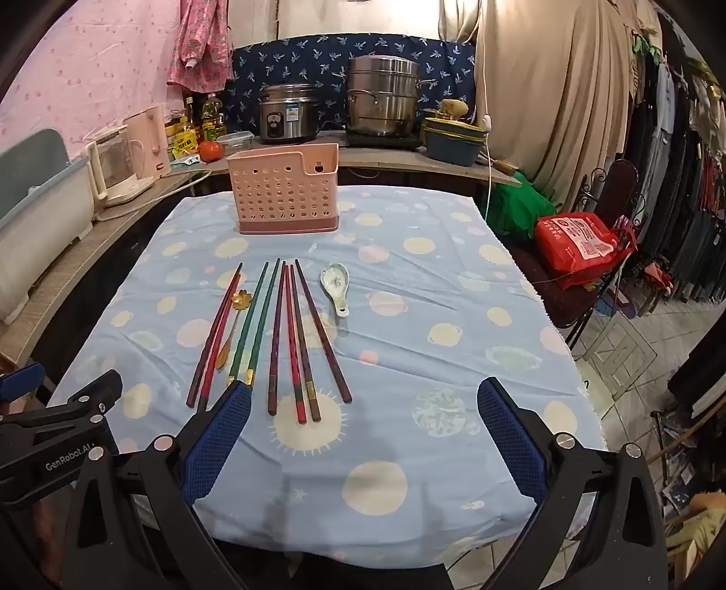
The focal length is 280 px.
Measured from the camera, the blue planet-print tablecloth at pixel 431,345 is 29.7 cm away.
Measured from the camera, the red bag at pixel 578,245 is 79.9 cm away.
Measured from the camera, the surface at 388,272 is 39.0 cm away.
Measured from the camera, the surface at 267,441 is 21.1 cm away.
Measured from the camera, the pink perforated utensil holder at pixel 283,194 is 42.4 cm away.
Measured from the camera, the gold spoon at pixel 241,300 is 33.1 cm away.
